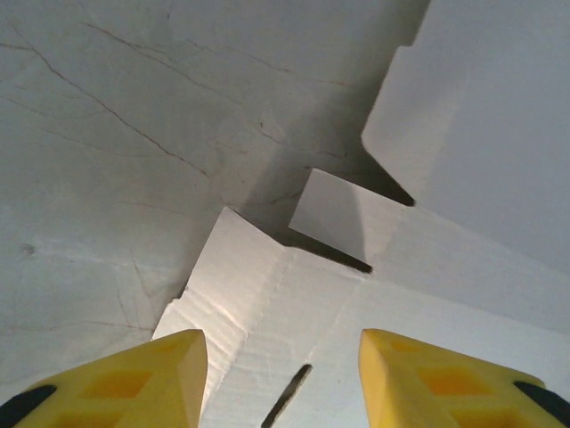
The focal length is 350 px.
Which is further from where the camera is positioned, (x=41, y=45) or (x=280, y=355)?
(x=280, y=355)

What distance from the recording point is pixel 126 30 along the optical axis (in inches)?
3.92

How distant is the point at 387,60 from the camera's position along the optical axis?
13.1cm

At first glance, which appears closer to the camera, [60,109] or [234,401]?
[60,109]

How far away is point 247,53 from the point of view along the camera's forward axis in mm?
113

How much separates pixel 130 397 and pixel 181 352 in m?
0.01

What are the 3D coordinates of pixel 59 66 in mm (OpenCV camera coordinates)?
(-62, -42, 97)

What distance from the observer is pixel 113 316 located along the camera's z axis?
13.1 centimetres

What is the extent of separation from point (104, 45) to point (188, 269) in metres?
0.08

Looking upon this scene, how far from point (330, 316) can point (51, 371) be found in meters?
0.11

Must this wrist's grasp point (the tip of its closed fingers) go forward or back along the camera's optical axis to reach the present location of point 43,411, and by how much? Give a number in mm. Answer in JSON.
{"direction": "back", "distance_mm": 37}

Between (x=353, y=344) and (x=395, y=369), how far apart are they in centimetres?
7.3

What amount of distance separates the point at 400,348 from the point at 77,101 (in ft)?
0.36

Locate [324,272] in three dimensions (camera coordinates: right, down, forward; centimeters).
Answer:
(1.5, 1.9, 11.9)

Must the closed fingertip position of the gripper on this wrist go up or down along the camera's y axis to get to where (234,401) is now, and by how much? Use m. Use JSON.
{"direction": "down", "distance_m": 0.037}

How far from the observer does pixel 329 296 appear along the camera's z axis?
0.406ft

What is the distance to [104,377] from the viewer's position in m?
0.07

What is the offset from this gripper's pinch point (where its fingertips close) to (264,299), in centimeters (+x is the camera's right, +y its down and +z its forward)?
(-0.6, -0.7, 2.6)

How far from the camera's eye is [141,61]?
10.4 centimetres

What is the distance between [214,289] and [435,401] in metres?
0.09

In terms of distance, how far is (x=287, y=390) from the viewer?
142 millimetres

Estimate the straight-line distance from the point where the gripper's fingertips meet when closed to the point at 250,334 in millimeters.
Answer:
32

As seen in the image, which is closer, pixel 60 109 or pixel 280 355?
pixel 60 109

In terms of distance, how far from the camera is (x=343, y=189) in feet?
0.40

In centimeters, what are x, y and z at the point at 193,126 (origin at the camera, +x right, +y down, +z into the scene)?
(-2.9, -2.9, 11.6)
